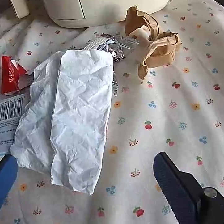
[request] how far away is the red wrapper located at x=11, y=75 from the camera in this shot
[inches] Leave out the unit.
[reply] 8.2
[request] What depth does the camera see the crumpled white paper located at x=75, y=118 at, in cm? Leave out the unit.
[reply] 14.5
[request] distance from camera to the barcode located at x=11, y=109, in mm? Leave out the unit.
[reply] 182
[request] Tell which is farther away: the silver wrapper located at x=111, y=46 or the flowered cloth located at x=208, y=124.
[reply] silver wrapper
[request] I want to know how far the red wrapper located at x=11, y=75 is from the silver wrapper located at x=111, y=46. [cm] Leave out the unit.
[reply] 11.8
